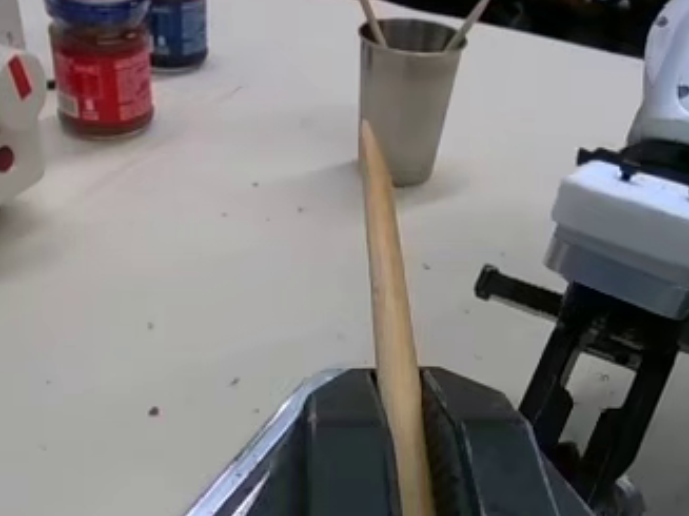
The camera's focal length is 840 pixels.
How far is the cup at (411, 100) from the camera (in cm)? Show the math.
Real size ≈ 9.8 cm
Endpoints: (411, 20), (411, 184)
Size in the image = 184 − 20 = 164 px
Distance from the camera = focal length × real size / size in the image = 840 × 9.8 / 164 = 50.2 cm
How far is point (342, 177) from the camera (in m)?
0.523
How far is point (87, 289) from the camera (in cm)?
41.2
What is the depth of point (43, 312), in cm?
39.6
